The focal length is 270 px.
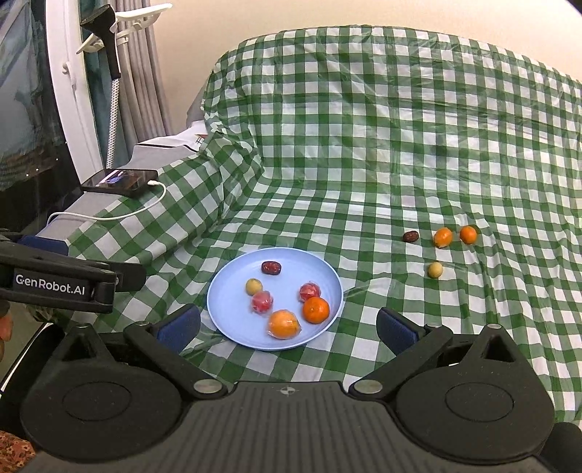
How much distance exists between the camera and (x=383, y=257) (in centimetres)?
46.2

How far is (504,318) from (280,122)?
2.143 feet

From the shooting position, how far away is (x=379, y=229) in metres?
0.52

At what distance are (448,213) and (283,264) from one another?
1.266 ft

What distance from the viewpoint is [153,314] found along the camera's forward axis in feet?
1.07

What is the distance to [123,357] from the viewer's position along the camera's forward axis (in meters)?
0.07

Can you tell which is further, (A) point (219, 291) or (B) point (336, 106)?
(B) point (336, 106)

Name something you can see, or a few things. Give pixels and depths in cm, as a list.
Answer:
- dark date [271,267]: 43.6 cm
- wrapped orange [283,324]: 33.2 cm
- yellow-green fruit [434,269]: 40.5 cm
- light blue plate [232,327]: 35.7 cm

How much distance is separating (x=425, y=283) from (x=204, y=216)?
418mm

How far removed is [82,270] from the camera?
93 millimetres

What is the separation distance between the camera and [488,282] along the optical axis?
1.213 ft

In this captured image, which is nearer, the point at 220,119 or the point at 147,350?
the point at 147,350

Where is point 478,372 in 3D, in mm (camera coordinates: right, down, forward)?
(50, 34, 53)

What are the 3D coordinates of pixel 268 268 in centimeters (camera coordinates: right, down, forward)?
(-3.3, 4.0, 43.6)

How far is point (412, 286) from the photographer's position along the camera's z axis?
0.40m

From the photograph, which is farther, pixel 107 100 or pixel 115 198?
pixel 107 100

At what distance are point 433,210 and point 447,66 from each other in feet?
1.23

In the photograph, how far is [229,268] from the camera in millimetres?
432
